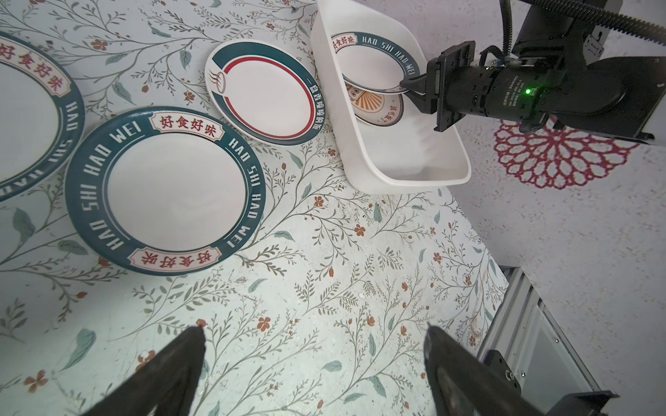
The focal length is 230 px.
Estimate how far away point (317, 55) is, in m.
0.41
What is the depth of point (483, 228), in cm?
53.8
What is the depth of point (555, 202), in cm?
42.8
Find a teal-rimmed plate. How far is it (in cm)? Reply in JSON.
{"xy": [165, 185], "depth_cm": 25.1}
